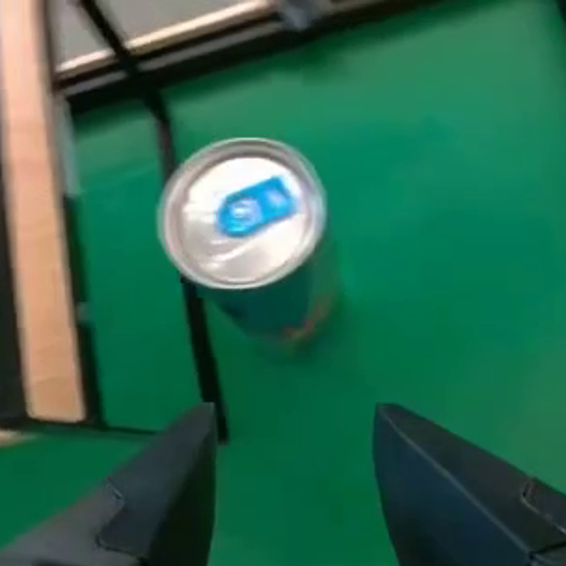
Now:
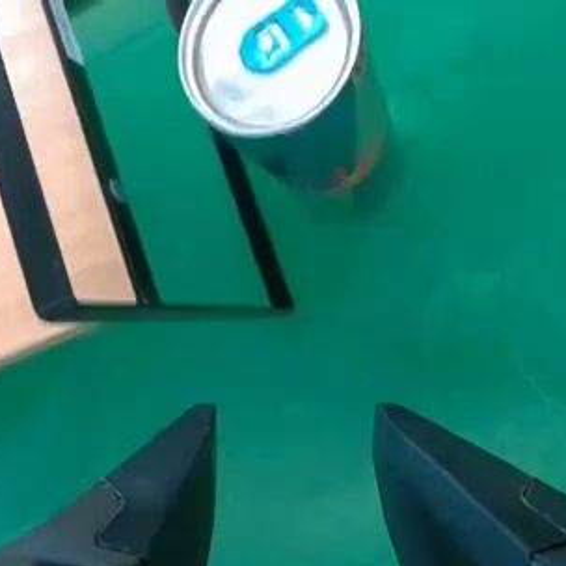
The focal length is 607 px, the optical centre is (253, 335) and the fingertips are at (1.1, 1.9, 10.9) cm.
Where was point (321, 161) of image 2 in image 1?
[275, 315]
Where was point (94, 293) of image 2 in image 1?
[43, 405]
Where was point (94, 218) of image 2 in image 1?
[58, 335]
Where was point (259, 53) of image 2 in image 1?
[231, 220]
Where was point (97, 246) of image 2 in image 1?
[55, 362]
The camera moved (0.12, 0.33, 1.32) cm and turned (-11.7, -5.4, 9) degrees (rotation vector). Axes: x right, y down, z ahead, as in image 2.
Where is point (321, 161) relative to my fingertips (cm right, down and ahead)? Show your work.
Same point in image 1: (275, 315)
Lens distortion: small, but the shift is too small to rely on once the turn is undone
Estimated depth ~ 19.6 cm
Right of the camera = (x - centre x) * depth / focal length = (321 - 253) * 19.6 / 607 = 2.2 cm
Down from the camera = (y - centre y) * depth / focal length = (161 - 335) * 19.6 / 607 = -5.6 cm
From the fingertips = (right, down, depth) - fingertips = (2.2, -5.6, 19.6) - (1.1, 1.9, 10.9) = (1.1, -7.5, 8.7) cm
Between the fingers? no
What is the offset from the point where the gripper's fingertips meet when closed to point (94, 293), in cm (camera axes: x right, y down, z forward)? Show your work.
Same point in image 1: (43, 405)
Lens distortion: small
Without the rotation = (43, 405) rotated by (11.7, 5.4, -9) degrees = (110, 307)
Shift in x = 110 - 94 = 16 px
Pixels from centre = 110 - 253 = -143 px
Depth = (focal length * move right - pixels from centre * move ahead) / shift = (607 * 0.12 - (-143) * 1.32) / 16 = (72.84 - (-188.76)) / 16 = 261.6 / 16 = 16.4 cm
Right of the camera = (x - centre x) * depth / focal length = (94 - 253) * 16.4 / 607 = -4.3 cm
Down from the camera = (y - centre y) * depth / focal length = (293 - 335) * 16.4 / 607 = -1.1 cm
From the fingertips = (right, down, depth) - fingertips = (-4.3, -1.1, 16.4) - (1.1, 1.9, 10.9) = (-5.4, -3.0, 5.5) cm
Between the fingers? no
